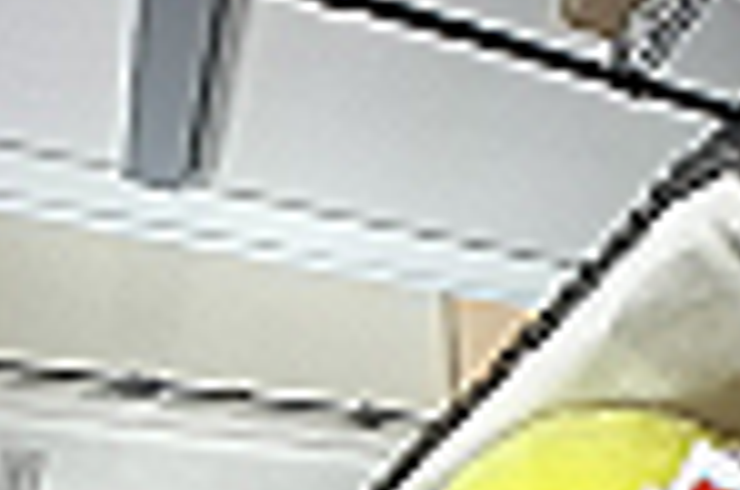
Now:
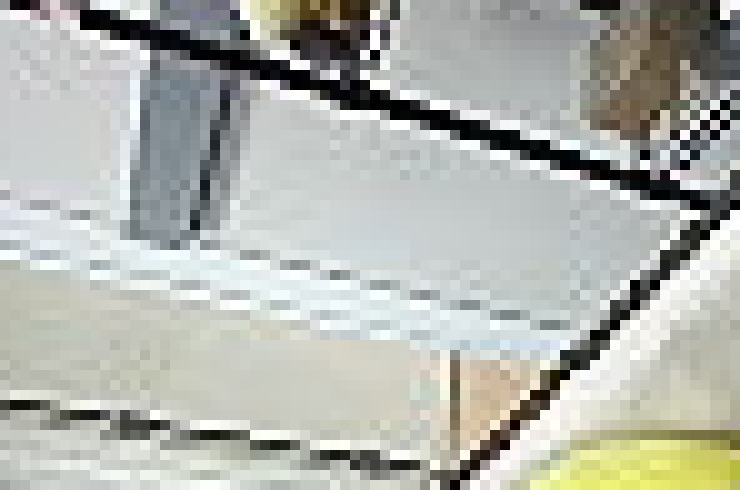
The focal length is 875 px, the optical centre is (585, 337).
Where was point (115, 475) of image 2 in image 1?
[122, 439]
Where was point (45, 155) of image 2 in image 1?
[41, 98]
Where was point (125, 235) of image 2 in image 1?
[121, 177]
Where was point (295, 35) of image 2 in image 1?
out of view
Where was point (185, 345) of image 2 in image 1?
[184, 305]
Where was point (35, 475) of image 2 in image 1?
[44, 441]
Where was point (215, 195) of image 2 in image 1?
[208, 134]
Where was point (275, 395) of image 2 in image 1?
[276, 348]
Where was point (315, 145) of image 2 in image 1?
[303, 78]
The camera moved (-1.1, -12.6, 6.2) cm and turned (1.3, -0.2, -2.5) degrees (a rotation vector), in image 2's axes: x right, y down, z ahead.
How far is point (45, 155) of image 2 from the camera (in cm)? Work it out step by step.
Same point in image 1: (41, 98)
Lens distortion: small
Corrected for the turn = (41, 98) rotated by (-1.3, 0.2, 2.5) degrees = (59, 97)
Parallax in y = 97 - 155 = -58 px
Pixels from centre = 97 - 337 = -240 px
Depth = (focal length * move down - pixels from centre * move ahead) / parallax = (875 * (-12.6) - (-240) * 6.2) / (-58) = (-11025 - (-1488)) / (-58) = -9537 / (-58) = 164.4 cm
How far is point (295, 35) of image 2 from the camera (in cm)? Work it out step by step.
Same point in image 1: out of view, so can't triangulate
Estimated depth: about 101.2 cm
